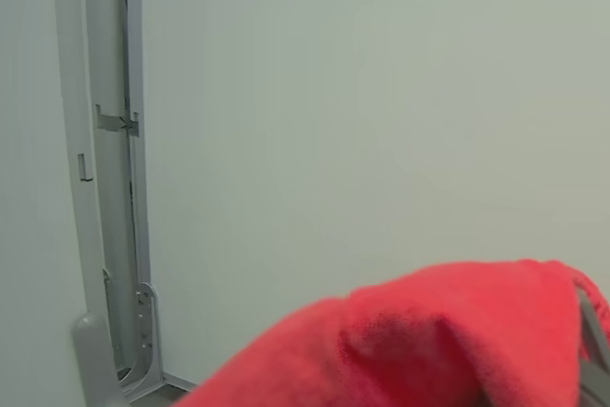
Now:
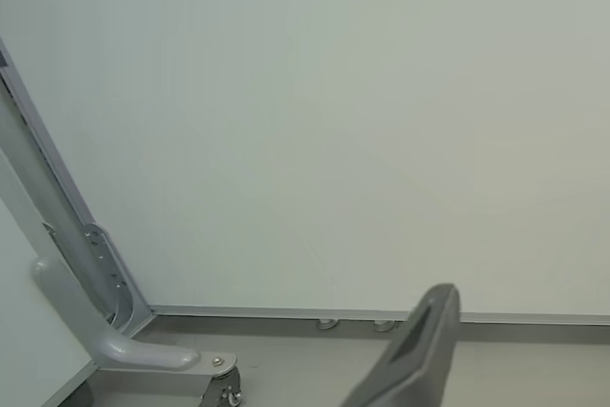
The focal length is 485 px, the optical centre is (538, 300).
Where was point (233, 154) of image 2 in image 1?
[305, 272]
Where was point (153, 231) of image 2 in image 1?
[201, 311]
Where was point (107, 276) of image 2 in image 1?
[139, 337]
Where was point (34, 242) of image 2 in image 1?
[88, 298]
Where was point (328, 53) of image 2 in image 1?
[425, 219]
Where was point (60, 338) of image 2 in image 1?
[69, 392]
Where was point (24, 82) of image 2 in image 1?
[145, 153]
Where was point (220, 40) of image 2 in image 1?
[333, 180]
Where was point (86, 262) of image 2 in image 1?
[126, 320]
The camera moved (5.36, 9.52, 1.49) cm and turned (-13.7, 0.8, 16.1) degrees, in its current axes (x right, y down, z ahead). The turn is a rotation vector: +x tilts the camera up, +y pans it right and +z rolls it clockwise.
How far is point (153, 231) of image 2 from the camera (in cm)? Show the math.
Same point in image 1: (201, 311)
Lens distortion: too large to triangulate
Depth by eye ≈ 74.0 cm
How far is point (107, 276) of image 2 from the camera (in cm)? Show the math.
Same point in image 1: (139, 337)
Lens distortion: too large to triangulate
Depth by eye ≈ 76.6 cm
